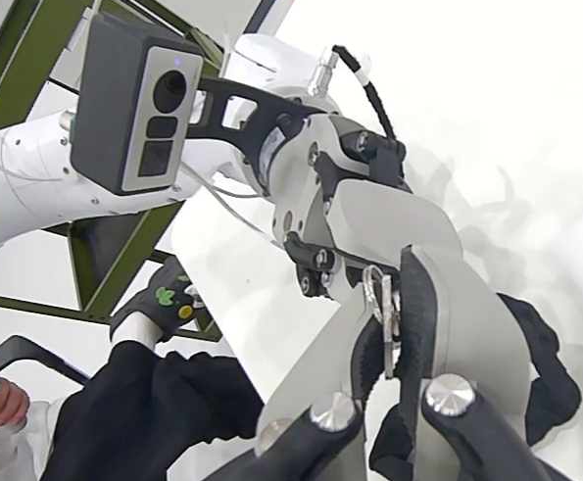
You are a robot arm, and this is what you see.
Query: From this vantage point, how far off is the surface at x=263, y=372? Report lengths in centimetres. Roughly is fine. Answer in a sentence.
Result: The distance between the lens and the surface at x=263, y=372 is 49 centimetres.
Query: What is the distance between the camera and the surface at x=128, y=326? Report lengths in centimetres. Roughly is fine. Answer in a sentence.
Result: The camera sees the surface at x=128, y=326 at a depth of 87 centimetres.
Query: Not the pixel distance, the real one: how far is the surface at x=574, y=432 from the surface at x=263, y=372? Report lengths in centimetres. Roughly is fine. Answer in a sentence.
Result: A straight line from the surface at x=574, y=432 to the surface at x=263, y=372 would be 31 centimetres long.
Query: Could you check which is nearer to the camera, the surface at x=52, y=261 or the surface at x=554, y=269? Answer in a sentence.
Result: In the comparison between the surface at x=52, y=261 and the surface at x=554, y=269, the closer to the camera is the surface at x=554, y=269.
